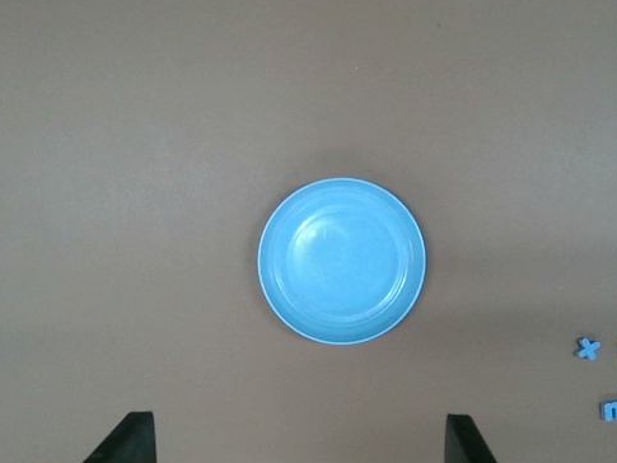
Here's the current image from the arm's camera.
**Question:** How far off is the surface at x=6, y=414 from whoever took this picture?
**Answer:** 632 millimetres

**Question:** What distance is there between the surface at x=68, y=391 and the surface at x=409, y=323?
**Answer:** 441 millimetres

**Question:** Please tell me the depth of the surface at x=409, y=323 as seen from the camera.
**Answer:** 610 millimetres

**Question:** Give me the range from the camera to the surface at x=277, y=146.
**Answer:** 612 millimetres

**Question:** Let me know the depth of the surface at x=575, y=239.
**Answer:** 600 millimetres

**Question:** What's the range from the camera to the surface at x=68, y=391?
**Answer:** 629 millimetres

